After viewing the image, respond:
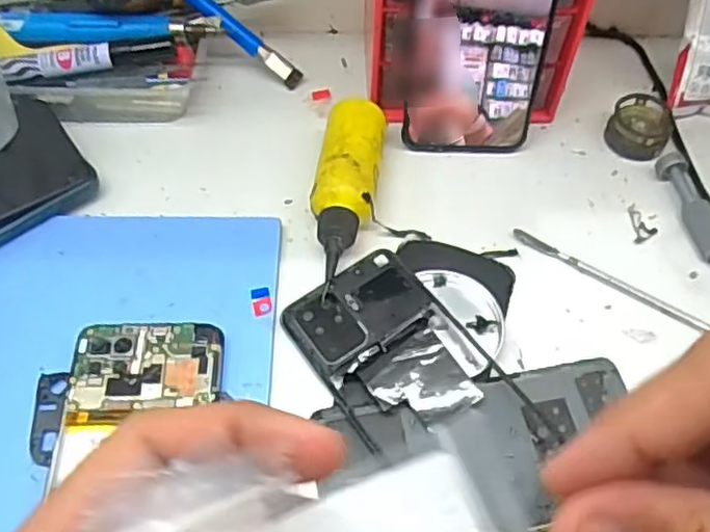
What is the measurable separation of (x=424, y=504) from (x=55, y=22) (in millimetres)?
402

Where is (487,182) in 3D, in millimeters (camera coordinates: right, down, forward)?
(83, -52, 432)

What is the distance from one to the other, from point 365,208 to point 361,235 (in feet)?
0.052

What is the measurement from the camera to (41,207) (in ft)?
1.302

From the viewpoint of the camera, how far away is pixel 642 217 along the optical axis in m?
0.414

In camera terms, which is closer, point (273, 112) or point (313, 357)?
point (313, 357)

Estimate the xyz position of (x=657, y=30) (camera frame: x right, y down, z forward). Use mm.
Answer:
(225, -175, 513)

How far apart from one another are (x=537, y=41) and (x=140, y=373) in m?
0.279

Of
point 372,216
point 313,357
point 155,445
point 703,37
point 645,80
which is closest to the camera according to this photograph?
point 155,445

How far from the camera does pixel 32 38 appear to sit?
42.7 cm

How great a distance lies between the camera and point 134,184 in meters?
0.421

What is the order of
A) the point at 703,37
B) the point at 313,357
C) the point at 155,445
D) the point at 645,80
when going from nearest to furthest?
the point at 155,445 < the point at 313,357 < the point at 703,37 < the point at 645,80

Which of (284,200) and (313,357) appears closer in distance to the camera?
(313,357)

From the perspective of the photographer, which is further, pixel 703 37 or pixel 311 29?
pixel 311 29

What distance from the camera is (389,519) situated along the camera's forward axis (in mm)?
159

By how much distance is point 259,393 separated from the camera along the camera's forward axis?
0.336m

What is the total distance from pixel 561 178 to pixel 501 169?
0.038m

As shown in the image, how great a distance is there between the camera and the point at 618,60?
0.513 meters

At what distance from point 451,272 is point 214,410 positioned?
0.779 feet

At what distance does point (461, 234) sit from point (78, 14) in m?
0.282

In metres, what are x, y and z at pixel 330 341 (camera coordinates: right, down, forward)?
(-0.013, 0.038, 0.346)

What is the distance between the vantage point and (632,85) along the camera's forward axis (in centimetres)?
49.4

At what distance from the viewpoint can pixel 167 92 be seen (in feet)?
1.428
